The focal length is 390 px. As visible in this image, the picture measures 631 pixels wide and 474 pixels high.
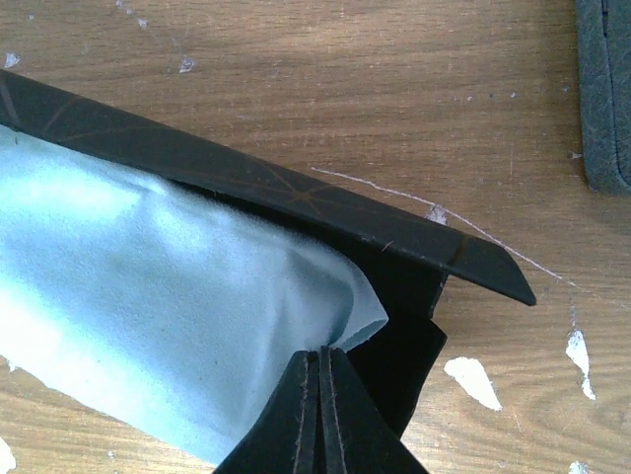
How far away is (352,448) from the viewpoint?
0.176 ft

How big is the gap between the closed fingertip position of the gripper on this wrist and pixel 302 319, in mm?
14

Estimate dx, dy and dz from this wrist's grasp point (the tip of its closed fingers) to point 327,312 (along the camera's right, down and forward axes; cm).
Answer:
(0.2, -1.4, 0.6)

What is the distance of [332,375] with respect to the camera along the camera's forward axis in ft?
0.25

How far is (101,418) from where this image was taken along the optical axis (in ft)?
0.46

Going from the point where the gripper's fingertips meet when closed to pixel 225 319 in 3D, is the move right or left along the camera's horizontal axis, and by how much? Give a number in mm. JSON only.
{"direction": "left", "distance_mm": 25}

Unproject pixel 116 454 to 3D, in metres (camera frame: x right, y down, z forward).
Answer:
(-0.074, 0.079, 0.140)

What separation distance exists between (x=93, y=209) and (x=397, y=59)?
10.5 centimetres

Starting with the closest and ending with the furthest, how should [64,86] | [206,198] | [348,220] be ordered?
[348,220] → [206,198] → [64,86]

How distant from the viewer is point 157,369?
0.10m

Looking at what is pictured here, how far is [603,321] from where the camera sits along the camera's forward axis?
12.2 centimetres

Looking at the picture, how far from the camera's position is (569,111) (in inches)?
4.72

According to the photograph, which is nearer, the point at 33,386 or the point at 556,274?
the point at 556,274

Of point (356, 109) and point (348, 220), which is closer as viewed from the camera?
point (348, 220)

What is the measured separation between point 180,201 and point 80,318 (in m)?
0.04

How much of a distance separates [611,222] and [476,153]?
0.05 meters

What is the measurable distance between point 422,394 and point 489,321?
0.03m

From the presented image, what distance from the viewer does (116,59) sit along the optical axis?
134 mm

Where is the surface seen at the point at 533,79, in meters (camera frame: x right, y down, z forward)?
(0.069, -0.050, 0.121)

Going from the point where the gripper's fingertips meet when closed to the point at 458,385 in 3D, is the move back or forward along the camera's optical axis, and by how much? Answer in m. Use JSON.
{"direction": "forward", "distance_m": 0.031}

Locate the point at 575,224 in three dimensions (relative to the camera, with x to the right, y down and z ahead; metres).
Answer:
(0.082, -0.004, 0.121)

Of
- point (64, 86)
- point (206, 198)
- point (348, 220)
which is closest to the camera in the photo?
point (348, 220)

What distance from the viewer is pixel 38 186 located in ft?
0.37

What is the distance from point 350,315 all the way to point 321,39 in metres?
0.09

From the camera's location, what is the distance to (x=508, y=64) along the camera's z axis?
0.12m

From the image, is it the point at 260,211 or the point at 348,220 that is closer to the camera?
the point at 348,220

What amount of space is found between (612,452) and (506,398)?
0.121 feet
